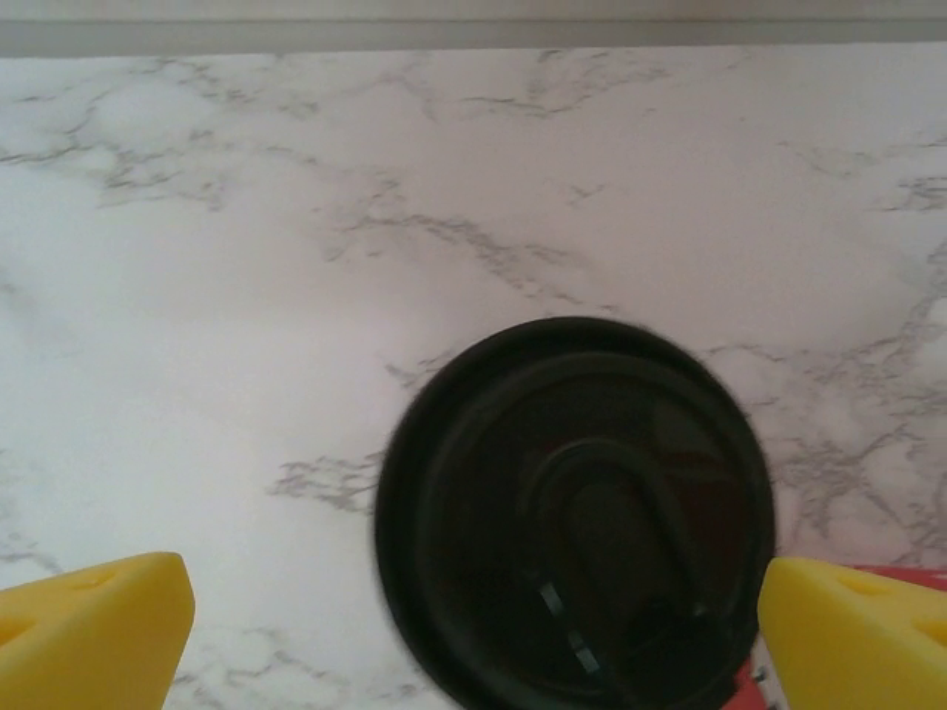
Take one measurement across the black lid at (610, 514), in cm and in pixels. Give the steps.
True size ≈ 8.1 cm
Opposite edges: (376, 514), (773, 514)
Size in pixels = 773 − 376 = 397 px
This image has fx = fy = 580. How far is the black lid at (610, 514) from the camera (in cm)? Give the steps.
Depth = focal length × true size / size in pixels = 580 × 8.1 / 397 = 11.8 cm
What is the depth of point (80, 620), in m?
0.070
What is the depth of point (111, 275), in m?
0.210
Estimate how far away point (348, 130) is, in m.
0.223
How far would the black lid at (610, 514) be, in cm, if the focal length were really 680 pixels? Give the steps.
Depth = focal length × true size / size in pixels = 680 × 8.1 / 397 = 13.9 cm
